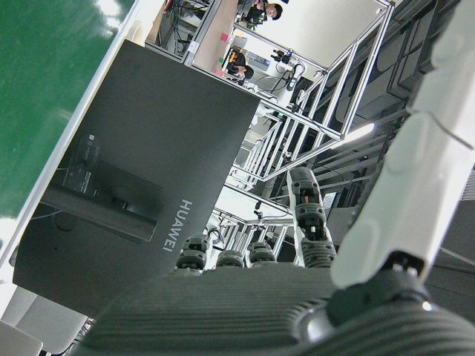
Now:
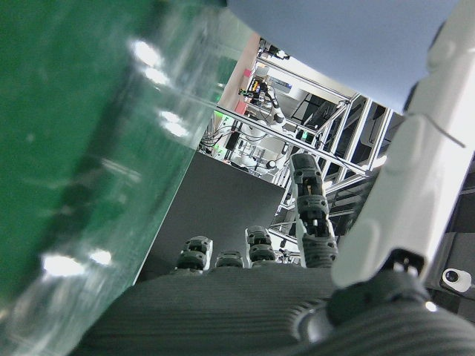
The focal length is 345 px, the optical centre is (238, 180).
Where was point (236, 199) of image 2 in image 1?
[210, 108]
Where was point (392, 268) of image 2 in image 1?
on the gripper
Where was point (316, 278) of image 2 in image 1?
on the gripper
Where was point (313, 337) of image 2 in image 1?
moved
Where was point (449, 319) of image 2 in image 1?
on the gripper
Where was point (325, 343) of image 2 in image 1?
on the gripper
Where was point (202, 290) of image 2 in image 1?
on the gripper
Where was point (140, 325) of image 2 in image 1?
on the gripper
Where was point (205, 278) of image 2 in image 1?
on the gripper
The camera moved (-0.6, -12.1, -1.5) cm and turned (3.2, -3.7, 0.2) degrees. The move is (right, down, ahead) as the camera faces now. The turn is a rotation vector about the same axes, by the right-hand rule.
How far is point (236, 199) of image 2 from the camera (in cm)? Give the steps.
Match in image 1: (210, 108)
Lens distortion: small
Without the rotation = (210, 108) rotated by (-3.2, 3.7, -0.2) degrees = (232, 128)
Shift in y = 128 - 199 = -71 px
Pixels from centre = 128 - 180 = -52 px
Depth = (focal length * move down - pixels from centre * move ahead) / shift = (345 * (-12.1) - (-52) * (-1.5)) / (-71) = (-4174.5 - 78) / (-71) = -4252.5 / (-71) = 59.9 cm
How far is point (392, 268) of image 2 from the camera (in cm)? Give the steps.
Match in image 1: it moves with the camera, so can't triangulate
Estimated depth ≈ 7.4 cm
